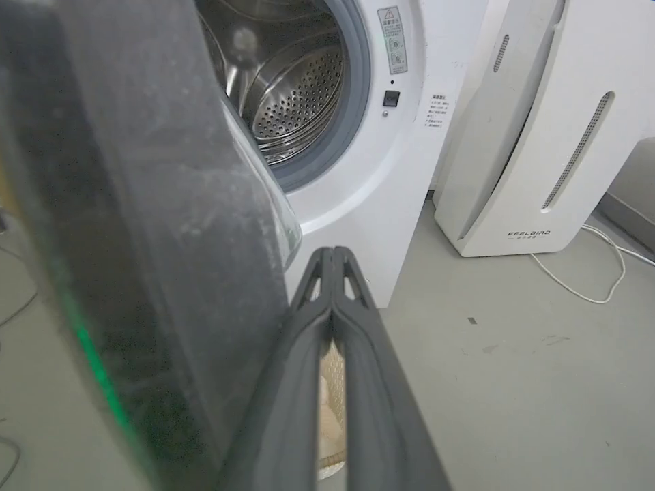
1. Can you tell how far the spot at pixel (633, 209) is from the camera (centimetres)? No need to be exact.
Somewhere near 116 cm.
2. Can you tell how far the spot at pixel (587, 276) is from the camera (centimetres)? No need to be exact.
Somewhere near 96 cm.
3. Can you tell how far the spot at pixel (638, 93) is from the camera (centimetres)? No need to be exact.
Somewhere near 67 cm.
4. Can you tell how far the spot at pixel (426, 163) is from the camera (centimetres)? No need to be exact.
Somewhere near 53 cm.
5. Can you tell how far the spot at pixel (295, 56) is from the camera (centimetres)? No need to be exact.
Somewhere near 71 cm.
